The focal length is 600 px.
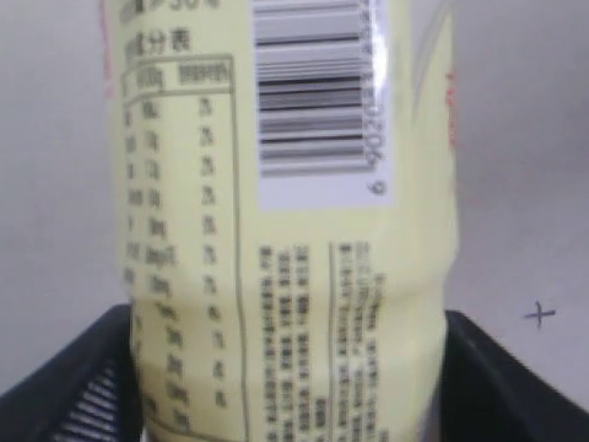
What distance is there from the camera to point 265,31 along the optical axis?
0.261 feet

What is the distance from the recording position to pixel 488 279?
207mm

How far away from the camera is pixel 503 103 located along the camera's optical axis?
0.20 meters

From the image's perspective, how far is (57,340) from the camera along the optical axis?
246 millimetres

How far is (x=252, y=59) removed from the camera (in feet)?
0.26

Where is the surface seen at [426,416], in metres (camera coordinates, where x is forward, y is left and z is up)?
(0.098, -0.021, -0.031)

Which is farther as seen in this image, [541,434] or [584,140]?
[584,140]

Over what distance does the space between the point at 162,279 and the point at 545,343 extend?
15.8 cm

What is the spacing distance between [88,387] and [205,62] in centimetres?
4.9

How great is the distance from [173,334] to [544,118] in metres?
0.16

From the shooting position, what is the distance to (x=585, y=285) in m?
0.20

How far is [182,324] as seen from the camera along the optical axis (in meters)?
0.09

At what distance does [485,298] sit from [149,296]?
0.15 metres

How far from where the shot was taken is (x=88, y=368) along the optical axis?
0.296ft

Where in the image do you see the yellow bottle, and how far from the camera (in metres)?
(290, 206), 0.081 metres

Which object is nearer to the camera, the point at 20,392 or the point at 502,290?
the point at 20,392

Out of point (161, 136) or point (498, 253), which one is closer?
point (161, 136)

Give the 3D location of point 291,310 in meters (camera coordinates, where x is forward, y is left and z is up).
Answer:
(0.083, 0.000, -0.012)
